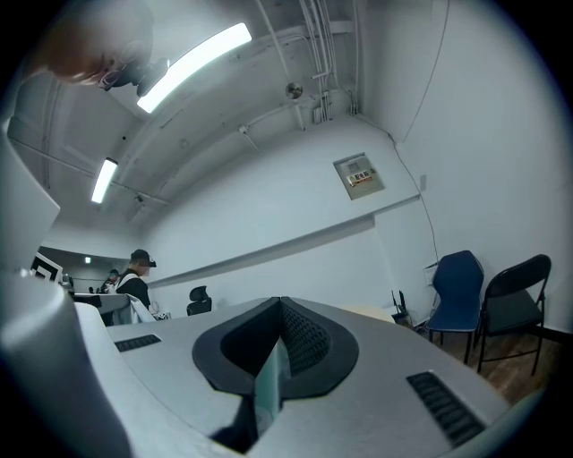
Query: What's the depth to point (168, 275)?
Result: Approximately 1.98m.
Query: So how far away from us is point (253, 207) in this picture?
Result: It's 1.66m away.
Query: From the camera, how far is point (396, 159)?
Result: It's about 1.25m away.
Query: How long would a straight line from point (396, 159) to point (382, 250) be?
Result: I'd say 1.10m.
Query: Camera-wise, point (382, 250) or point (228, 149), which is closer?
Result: Point (382, 250) is nearer the lens.
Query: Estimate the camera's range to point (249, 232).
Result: Point (249, 232) sits about 1.61m away.
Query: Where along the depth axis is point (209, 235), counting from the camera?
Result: Somewhere near 1.79m.
